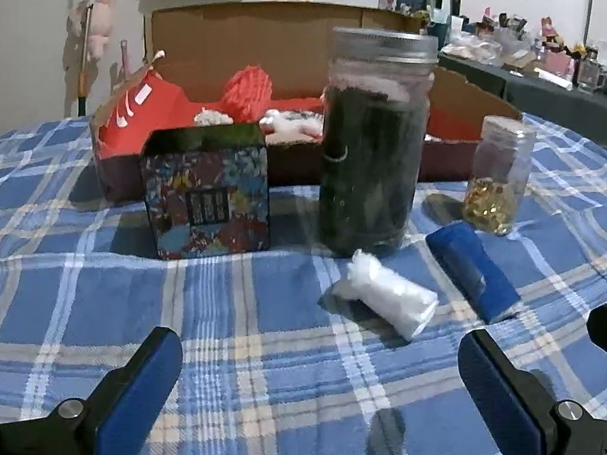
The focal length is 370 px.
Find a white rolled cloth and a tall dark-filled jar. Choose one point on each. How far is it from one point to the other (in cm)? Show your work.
White rolled cloth: pixel (389, 295), depth: about 16.3 cm
Tall dark-filled jar: pixel (374, 145), depth: about 17.5 cm
Difference in the image plane: about 7.2 cm
Depth difference = 17.5 - 16.3 = 1.2 cm
Total distance = sqrt(difference in the image plane^2 + depth difference^2) = sqrt(7.2^2 + 1.2^2) = 7.3 cm
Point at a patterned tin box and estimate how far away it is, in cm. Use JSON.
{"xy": [209, 198], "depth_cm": 18.4}
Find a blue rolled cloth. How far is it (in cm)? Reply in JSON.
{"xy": [475, 271], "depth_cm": 19.0}
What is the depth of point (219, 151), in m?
0.17
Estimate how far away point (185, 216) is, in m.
0.19
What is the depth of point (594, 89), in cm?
106.7
